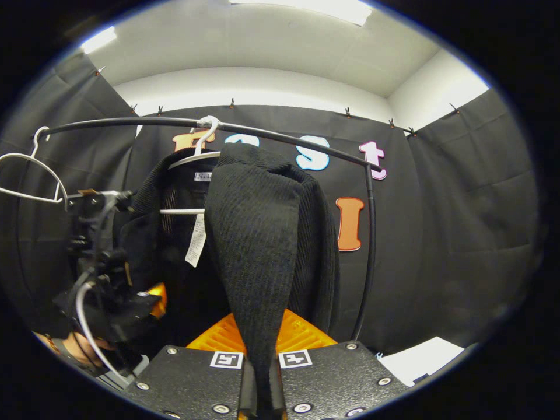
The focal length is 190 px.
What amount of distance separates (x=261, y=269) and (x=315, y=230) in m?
0.079

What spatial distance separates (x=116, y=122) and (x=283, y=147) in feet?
2.761

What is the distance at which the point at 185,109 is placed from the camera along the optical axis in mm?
1020

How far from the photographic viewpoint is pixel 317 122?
102.5 centimetres

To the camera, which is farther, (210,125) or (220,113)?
(220,113)

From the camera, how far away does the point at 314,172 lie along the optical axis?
0.952 metres

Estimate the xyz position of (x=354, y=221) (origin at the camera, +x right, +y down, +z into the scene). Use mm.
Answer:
(393, 69, 929)

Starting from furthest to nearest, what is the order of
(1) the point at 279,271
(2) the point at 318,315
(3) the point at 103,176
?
(3) the point at 103,176
(2) the point at 318,315
(1) the point at 279,271

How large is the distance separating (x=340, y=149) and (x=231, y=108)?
2.453 feet

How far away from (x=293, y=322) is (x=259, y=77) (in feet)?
7.135

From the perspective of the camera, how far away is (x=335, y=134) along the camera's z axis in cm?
100.7

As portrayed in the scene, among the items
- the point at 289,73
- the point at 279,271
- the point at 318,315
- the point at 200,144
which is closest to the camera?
the point at 279,271

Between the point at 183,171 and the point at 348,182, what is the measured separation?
0.868 m

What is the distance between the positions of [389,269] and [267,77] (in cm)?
216.4

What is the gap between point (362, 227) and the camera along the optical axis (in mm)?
927

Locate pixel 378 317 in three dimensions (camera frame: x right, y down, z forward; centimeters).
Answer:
(62.1, 71.1, 82.9)

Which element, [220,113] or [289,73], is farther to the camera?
[289,73]

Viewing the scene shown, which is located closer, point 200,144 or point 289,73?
point 200,144

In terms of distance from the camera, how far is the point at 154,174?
23.4 centimetres

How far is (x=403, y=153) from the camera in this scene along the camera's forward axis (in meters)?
1.014

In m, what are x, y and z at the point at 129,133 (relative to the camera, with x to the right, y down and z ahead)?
(-0.986, -0.607, 0.848)

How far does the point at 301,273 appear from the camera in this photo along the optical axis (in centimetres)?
14.8

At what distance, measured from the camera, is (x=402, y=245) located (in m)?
0.903
